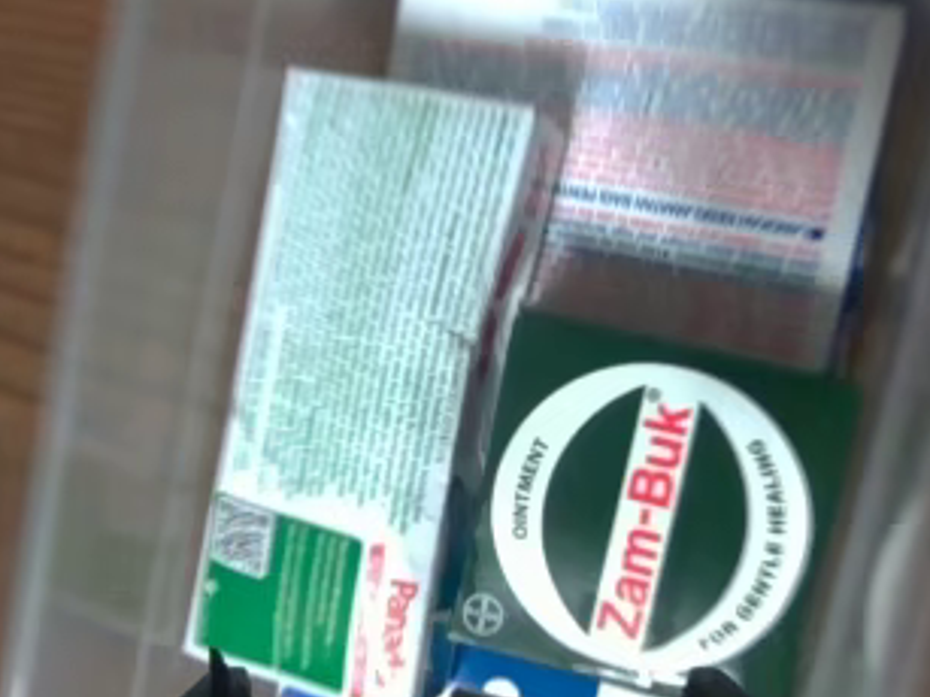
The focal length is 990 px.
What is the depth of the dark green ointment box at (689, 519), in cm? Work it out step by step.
True size ≈ 6.1 cm
Opposite edges: (485, 476), (826, 549)
Apparent size = sqrt((826 - 485)^2 + (549 - 476)^2) = 349 px
Distance = focal length * true size / apparent size = 990 * 6.1 / 349 = 17.3 cm
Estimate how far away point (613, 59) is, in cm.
19.3
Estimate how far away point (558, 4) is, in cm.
19.5
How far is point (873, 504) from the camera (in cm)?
21.8
